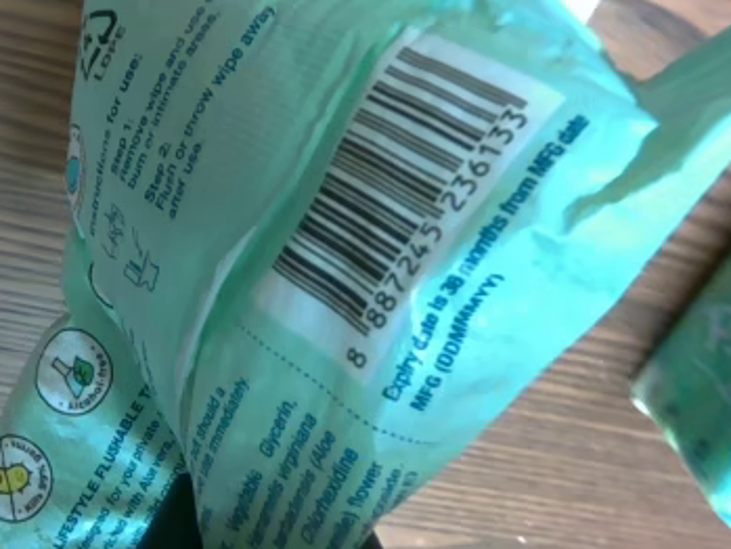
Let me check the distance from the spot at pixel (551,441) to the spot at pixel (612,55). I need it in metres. 0.109m
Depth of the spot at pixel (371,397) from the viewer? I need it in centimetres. 6.4cm
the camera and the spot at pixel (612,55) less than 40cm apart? Yes
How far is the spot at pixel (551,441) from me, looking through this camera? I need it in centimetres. 20.8cm
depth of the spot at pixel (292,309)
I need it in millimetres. 68mm
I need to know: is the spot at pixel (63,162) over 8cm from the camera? Yes
